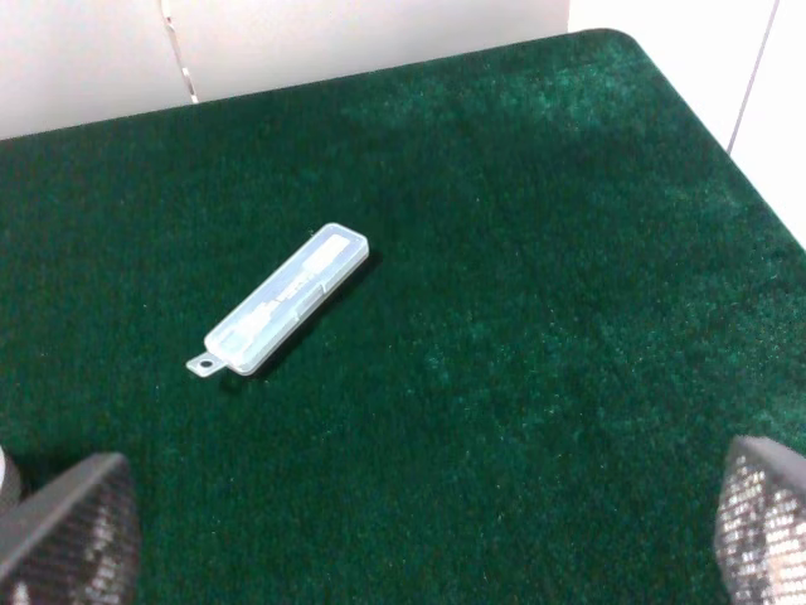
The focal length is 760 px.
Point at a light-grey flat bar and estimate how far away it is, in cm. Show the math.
Pixel: (281, 300)
Edges: (259, 285), (300, 326)
Span in pixels = √((300 - 259)² + (326 - 285)²) = 58 px
True span ≈ 3.9 cm
Distance = focal length × true span / span in pixels = 760 × 3.9 / 58 = 51.1 cm
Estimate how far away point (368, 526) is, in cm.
40.2
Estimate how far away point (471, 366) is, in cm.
46.5
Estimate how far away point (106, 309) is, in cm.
51.1
